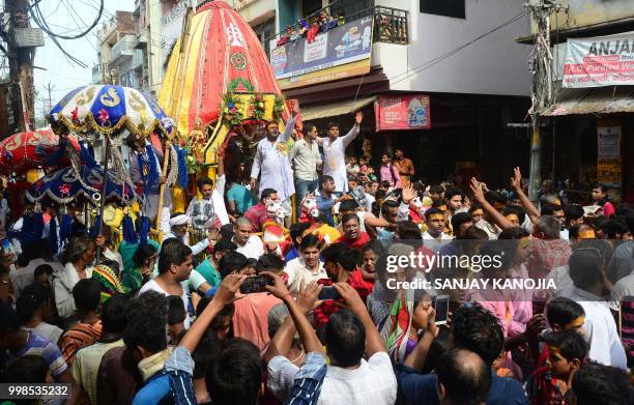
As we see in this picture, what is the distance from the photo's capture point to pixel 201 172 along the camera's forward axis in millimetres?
9539

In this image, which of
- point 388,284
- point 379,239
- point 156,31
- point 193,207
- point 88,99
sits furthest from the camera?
point 156,31

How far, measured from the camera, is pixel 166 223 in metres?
8.23

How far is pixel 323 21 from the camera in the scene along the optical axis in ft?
51.4

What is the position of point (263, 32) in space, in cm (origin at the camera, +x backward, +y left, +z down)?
(-1989, 192, -612)

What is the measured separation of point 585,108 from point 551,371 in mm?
9888

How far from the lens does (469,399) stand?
2205 millimetres

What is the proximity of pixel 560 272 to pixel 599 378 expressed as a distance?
165 cm

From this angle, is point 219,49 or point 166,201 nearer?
point 166,201

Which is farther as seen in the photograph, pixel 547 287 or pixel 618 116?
pixel 618 116

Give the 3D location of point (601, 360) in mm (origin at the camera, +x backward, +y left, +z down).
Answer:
(-2998, -1544, 860)

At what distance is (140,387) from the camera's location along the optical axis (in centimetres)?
276

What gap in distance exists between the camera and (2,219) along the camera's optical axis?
977 cm

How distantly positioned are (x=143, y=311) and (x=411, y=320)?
1382 millimetres

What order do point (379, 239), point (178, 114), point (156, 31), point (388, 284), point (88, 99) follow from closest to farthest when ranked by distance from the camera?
point (388, 284)
point (379, 239)
point (88, 99)
point (178, 114)
point (156, 31)

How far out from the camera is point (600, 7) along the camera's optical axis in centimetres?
1148

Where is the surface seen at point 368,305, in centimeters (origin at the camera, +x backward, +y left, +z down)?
(-356, -33, 66)

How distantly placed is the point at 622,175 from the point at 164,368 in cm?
1213

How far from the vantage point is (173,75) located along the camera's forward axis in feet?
36.1

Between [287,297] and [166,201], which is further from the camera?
[166,201]

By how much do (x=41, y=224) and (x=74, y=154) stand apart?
3.49 ft

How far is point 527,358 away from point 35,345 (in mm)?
2941

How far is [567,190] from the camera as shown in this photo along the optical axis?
12.4 metres
